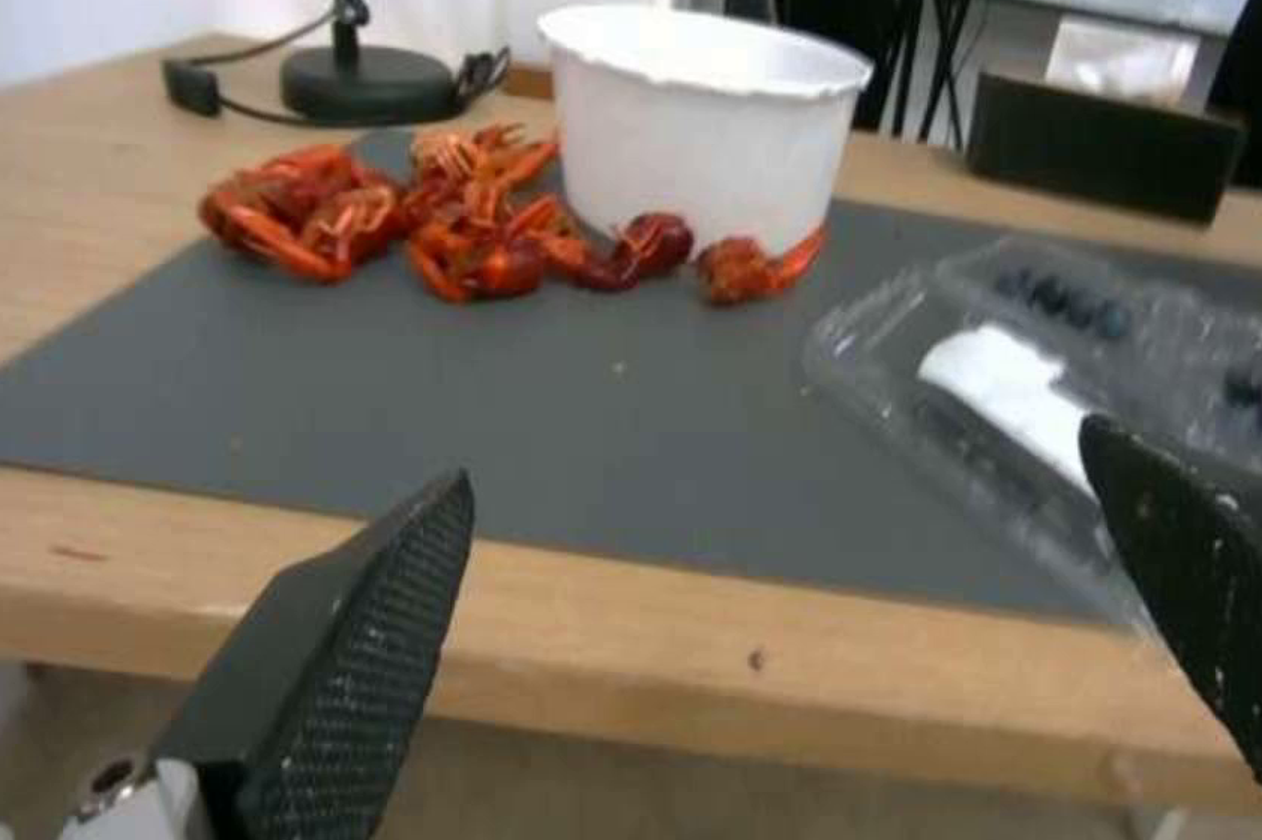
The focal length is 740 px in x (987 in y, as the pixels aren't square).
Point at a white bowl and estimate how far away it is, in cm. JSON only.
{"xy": [704, 119], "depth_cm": 40.7}
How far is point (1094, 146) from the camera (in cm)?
66.9
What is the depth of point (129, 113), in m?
0.560
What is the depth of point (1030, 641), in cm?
24.6
